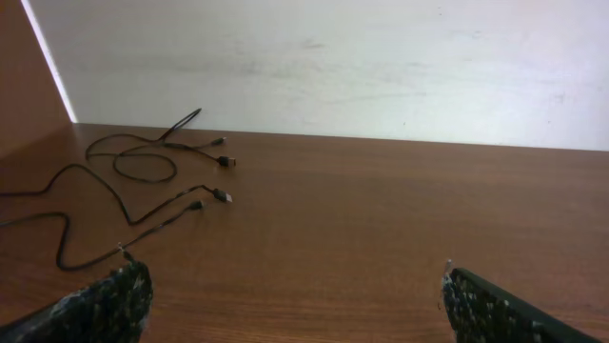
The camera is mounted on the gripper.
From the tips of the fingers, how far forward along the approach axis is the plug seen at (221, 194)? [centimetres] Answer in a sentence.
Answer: The plug seen at (221, 194) lies ahead of the gripper tips, along the gripper axis, by 28.4 centimetres.
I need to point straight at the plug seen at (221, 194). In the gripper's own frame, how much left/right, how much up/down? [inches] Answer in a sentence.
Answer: Move the gripper 4.4 inches to the left and 5.3 inches down.
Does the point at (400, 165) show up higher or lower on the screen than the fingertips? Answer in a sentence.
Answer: The point at (400, 165) is higher in the photo.
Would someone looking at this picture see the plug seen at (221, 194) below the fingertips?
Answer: No.
